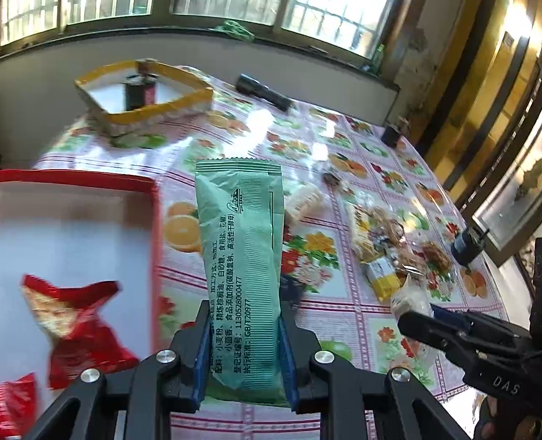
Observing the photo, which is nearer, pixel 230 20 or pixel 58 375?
pixel 58 375

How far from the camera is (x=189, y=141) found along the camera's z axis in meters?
0.33

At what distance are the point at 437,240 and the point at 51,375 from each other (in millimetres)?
545

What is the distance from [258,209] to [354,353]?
0.19m

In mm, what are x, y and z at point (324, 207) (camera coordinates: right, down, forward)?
(75, -18, 355)

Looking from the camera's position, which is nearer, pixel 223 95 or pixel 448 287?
pixel 448 287

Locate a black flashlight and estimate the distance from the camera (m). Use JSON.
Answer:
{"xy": [264, 90], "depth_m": 0.570}

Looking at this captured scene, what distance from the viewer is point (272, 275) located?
109 mm

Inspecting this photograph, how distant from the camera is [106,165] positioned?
246mm

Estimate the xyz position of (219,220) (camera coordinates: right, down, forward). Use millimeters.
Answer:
(-23, 0, 112)

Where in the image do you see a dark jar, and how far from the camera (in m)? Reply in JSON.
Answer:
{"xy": [139, 88], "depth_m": 0.316}

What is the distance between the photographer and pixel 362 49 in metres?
1.20

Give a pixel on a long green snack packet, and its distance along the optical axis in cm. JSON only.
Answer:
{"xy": [243, 251], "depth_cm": 10.9}

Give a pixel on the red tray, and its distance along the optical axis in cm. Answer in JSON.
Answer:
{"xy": [52, 176], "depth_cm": 17.3}

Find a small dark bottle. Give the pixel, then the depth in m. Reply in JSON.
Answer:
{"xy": [392, 132], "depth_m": 0.617}

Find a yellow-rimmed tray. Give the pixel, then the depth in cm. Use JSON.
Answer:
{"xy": [164, 107], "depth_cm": 31.0}

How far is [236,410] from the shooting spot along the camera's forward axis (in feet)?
0.50

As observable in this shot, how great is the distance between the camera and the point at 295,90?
120.2cm

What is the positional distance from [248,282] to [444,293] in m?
0.35

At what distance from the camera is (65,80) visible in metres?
0.89

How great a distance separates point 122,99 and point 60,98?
1157 millimetres

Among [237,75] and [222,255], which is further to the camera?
[237,75]

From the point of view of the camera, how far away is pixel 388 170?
20.47 inches
